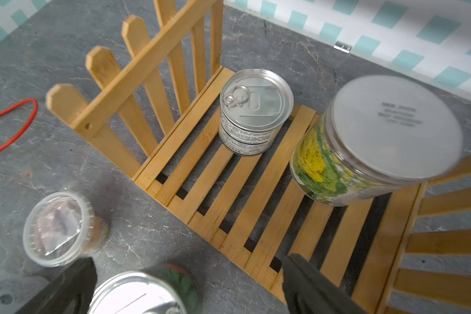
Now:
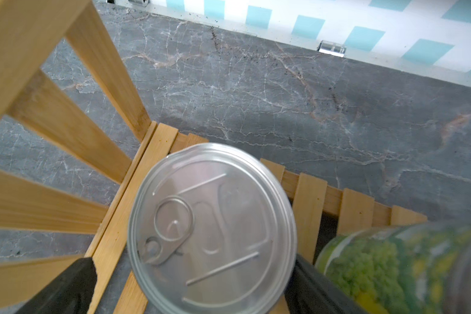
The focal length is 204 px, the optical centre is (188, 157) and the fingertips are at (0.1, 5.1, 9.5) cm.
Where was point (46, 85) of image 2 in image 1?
[202, 21]
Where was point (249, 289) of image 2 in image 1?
[266, 124]
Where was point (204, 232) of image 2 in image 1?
[252, 102]
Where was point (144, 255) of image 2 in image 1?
[225, 101]
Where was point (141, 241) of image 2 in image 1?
[225, 96]
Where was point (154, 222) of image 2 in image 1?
[232, 92]
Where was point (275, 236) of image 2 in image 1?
[282, 111]
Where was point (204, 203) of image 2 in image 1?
[255, 93]
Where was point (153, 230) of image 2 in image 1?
[231, 95]
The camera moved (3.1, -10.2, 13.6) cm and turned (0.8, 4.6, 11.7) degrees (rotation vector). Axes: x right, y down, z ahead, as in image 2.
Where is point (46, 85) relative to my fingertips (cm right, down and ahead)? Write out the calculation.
In image 1: (202, 21)
Lens distortion: small
Without the rotation = (202, 21) rotated by (-0.8, -4.6, -11.7) degrees = (158, 26)
Parallax in x = 158 - 46 = 112 px
Pixels from centre = 158 - 188 = -30 px
Depth = (focal length * move right - pixels from centre * move ahead) / parallax = (204 * 3.1 - (-30) * 13.6) / 112 = (632.4 - (-408)) / 112 = 1040.4 / 112 = 9.3 cm
Right of the camera ≈ -6.5 cm
Down from the camera ≈ -3.1 cm
Offset = (right, down, depth) - fingertips = (-6.5, -3.1, 9.3) - (0.1, 5.1, 9.5) = (-6.6, -8.2, -0.2) cm
Between the fingers? no
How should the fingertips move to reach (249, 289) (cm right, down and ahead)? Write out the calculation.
In image 1: (266, 124)
Lens distortion: small
Without the rotation = (266, 124) rotated by (-0.8, -4.6, -11.7) degrees = (240, 115)
Parallax in y = 115 - 289 = -174 px
Pixels from centre = 115 - 157 = -42 px
Depth = (focal length * move down - pixels from centre * move ahead) / parallax = (204 * (-10.2) - (-42) * 13.6) / (-174) = (-2080.8 - (-571.2)) / (-174) = -1509.6 / (-174) = 8.7 cm
Right of the camera ≈ 2.6 cm
Down from the camera ≈ 5.3 cm
Offset = (right, down, depth) - fingertips = (2.6, 5.3, 8.7) - (0.1, 5.1, 9.5) = (2.5, 0.2, -0.8) cm
Between the fingers? maybe
